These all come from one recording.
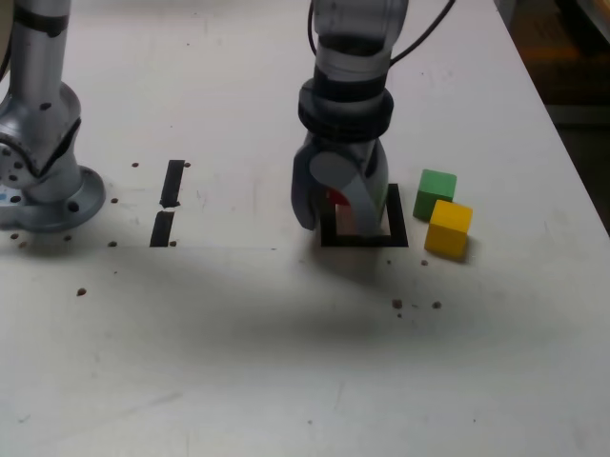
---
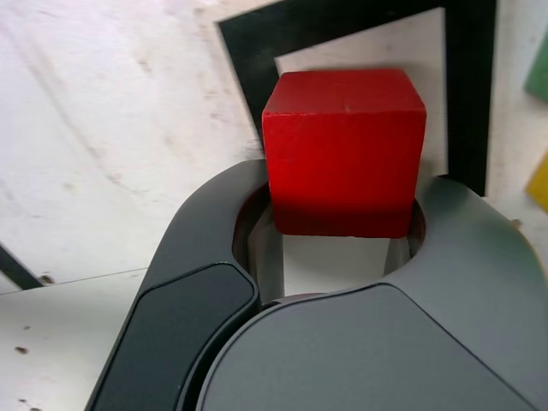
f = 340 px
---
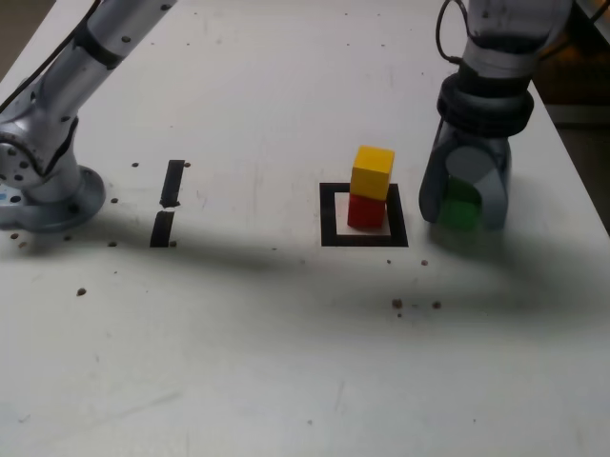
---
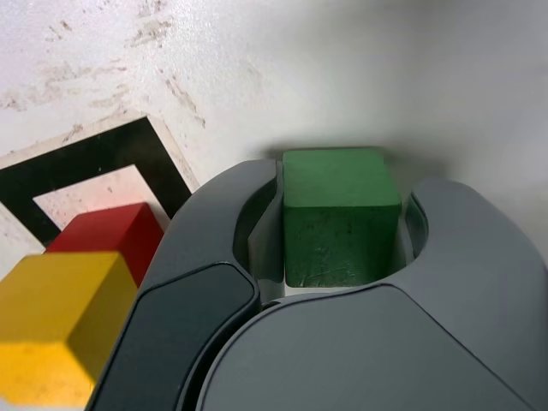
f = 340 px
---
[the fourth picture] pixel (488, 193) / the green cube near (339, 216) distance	90 millimetres
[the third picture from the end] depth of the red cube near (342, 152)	87 millimetres
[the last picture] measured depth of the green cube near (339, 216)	103 millimetres
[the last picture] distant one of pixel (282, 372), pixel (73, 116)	pixel (73, 116)
